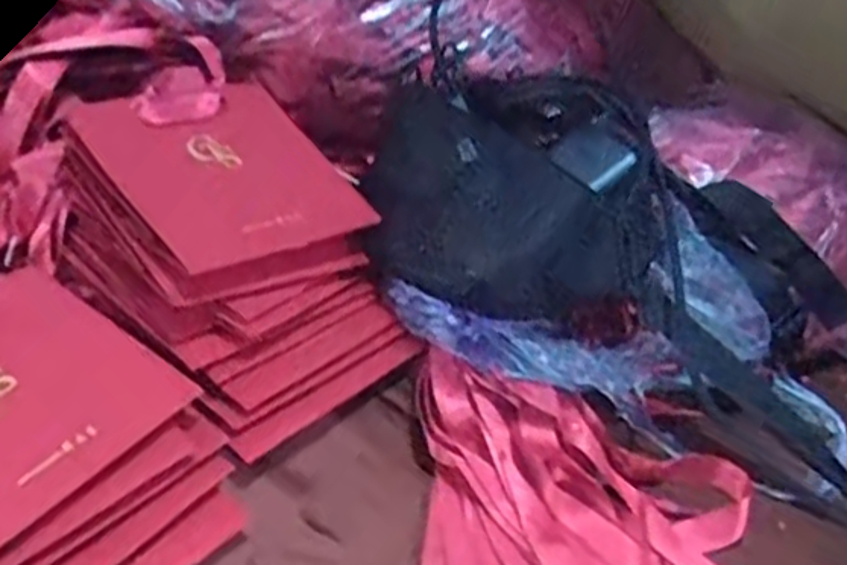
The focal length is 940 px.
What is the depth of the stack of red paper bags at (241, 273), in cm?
56.4
